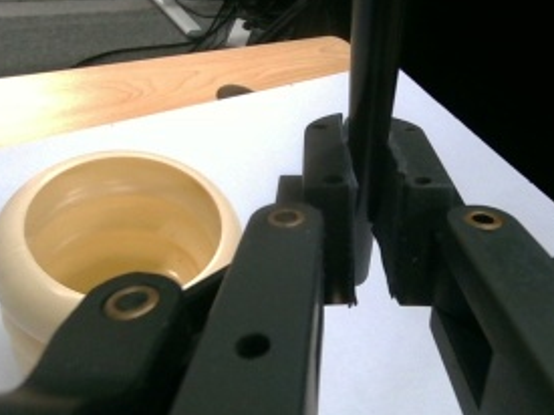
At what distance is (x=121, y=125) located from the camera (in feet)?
1.220

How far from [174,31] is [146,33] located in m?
0.113

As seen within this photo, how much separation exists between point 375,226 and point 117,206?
17.6 centimetres

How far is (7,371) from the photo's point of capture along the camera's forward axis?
0.241 m

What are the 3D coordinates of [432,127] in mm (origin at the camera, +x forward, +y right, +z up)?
(513, 190, 98)

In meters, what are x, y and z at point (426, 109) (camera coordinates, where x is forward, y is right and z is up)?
(0.538, 0.191, 0.126)

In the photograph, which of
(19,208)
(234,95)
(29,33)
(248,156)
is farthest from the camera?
(29,33)

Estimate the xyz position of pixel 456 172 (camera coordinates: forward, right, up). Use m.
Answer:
(0.468, 0.201, 0.040)

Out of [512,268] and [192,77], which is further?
[192,77]

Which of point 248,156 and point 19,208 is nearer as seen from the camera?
point 19,208

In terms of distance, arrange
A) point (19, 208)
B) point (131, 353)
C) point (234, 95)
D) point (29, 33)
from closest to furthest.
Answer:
1. point (131, 353)
2. point (19, 208)
3. point (234, 95)
4. point (29, 33)

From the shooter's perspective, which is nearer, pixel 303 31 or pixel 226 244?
pixel 226 244

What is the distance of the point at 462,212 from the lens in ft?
0.254

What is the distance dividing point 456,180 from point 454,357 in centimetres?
42.0

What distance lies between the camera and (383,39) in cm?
8.0

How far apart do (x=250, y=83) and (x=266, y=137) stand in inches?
4.65

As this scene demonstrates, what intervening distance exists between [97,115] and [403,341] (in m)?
0.318

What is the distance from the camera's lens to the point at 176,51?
64.08 inches

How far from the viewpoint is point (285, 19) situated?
5.089 feet

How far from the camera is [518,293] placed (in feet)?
0.189

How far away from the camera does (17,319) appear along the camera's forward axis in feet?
0.587

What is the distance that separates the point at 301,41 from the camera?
607 mm

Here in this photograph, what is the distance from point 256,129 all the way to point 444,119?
0.263 metres
